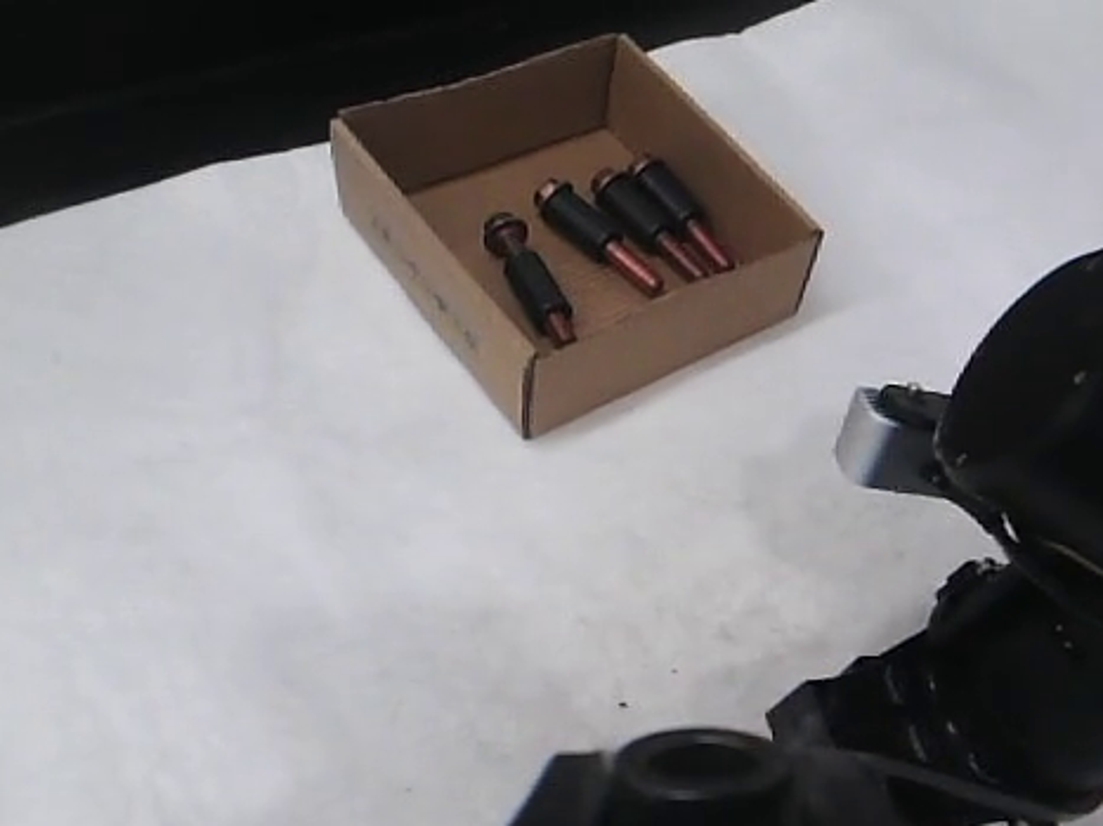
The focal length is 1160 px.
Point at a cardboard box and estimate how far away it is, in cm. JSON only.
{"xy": [431, 161], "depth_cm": 53.2}
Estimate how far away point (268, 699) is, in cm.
39.0
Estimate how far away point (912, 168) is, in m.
0.59
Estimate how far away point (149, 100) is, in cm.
55.5
